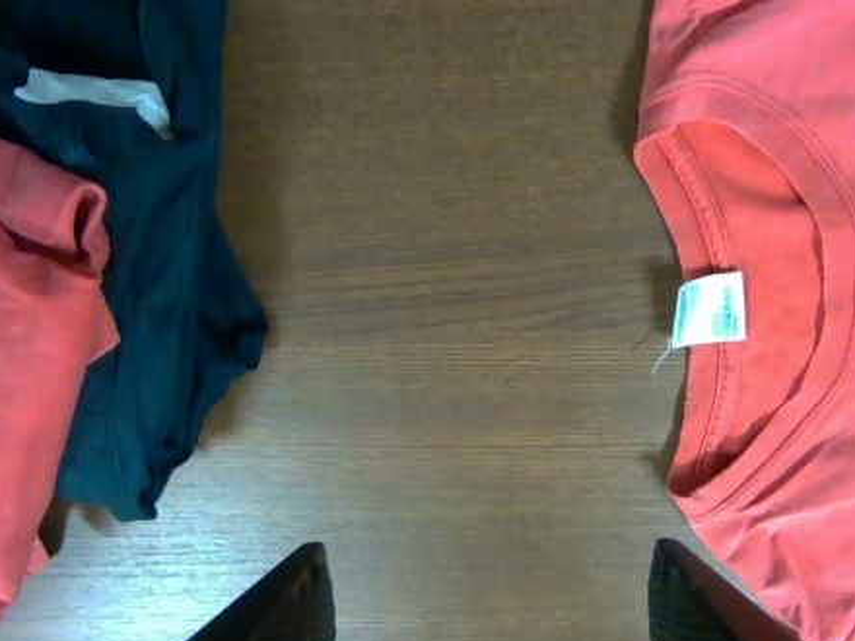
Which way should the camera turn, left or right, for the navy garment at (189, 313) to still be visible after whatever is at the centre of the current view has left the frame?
left
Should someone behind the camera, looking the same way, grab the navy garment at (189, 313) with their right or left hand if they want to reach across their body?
right
